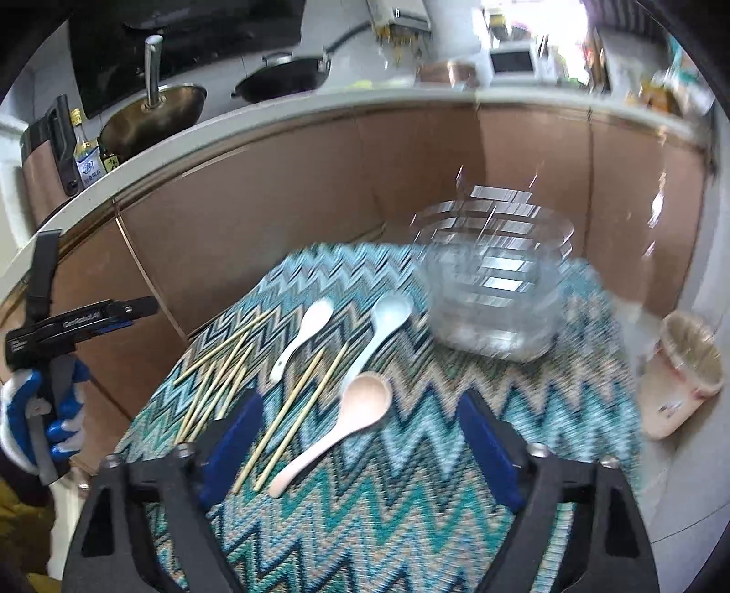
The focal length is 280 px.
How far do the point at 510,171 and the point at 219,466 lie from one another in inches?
46.48

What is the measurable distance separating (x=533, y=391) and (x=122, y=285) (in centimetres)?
65.0

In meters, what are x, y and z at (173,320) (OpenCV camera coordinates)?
(-0.385, 0.006, 0.482)

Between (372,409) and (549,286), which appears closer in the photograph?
(549,286)

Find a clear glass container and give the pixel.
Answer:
[497,282]

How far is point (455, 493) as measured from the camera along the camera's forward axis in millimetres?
178

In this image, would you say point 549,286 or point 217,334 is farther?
point 217,334

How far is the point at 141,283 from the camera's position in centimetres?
41.2

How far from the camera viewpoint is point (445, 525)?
6.24 inches

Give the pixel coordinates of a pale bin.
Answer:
(684,369)

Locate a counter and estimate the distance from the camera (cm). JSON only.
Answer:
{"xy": [274, 123], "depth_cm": 45.1}

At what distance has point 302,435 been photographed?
0.253m

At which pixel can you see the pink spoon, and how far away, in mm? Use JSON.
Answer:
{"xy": [355, 411], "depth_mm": 252}

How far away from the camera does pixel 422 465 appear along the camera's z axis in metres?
0.205

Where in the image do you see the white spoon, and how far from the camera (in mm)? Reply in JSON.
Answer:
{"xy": [305, 333], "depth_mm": 366}

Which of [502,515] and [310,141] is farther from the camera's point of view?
[310,141]

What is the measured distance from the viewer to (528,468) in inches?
2.41

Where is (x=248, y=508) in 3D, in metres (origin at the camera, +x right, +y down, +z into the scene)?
(-0.101, 0.172, 0.195)

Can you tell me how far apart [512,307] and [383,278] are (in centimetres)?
25.4

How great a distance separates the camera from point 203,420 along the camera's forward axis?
28.5 centimetres

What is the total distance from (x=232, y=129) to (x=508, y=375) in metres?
0.591

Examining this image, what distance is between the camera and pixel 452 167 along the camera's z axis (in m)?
0.827
